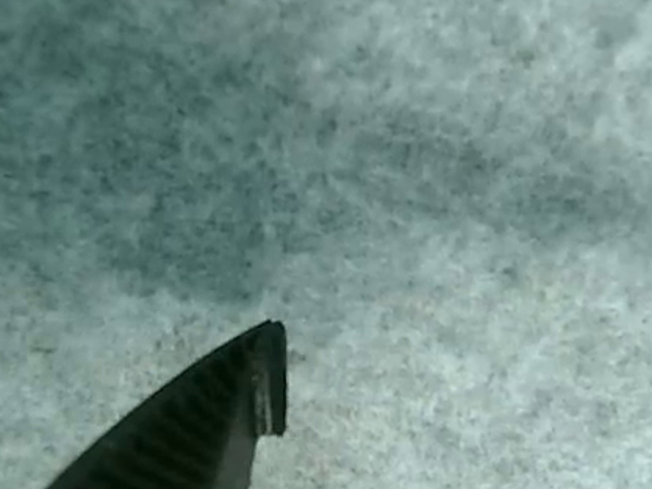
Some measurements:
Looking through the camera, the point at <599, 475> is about 0.14 m away.
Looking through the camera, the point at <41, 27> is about 0.11 m away.
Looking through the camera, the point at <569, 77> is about 0.12 m away.
